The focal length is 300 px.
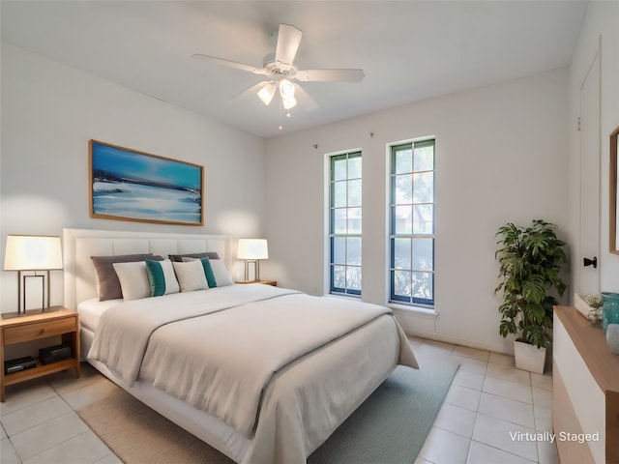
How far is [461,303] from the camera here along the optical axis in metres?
3.47

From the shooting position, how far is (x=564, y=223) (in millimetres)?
2920

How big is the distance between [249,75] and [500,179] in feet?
9.37

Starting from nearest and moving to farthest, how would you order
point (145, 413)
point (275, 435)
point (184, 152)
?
point (275, 435) < point (145, 413) < point (184, 152)

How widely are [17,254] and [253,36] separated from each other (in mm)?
2580

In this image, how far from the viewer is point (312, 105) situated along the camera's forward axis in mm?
2842

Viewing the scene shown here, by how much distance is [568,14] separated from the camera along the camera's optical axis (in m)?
2.21

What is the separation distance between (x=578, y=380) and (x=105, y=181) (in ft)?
13.1

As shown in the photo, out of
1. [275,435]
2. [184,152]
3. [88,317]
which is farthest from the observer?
[184,152]

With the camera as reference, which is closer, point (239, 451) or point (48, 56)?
point (239, 451)

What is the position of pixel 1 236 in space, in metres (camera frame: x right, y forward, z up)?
(-2.62, 2.58, -0.04)

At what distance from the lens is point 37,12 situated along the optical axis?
88.7 inches

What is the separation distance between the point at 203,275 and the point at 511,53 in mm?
3697

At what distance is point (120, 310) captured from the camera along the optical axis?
2391mm

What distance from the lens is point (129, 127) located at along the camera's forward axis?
3428mm

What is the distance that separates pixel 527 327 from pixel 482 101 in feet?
7.78

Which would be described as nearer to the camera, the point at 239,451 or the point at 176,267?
the point at 239,451

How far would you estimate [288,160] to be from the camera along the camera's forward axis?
4.91 metres

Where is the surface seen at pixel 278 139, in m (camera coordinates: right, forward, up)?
(-0.52, 5.03, 1.53)

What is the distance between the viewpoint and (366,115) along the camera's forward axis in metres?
4.12

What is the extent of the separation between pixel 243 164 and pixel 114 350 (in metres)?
3.25

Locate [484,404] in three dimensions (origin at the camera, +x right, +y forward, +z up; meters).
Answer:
(1.31, 2.28, -1.30)

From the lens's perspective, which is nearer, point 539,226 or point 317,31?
point 317,31
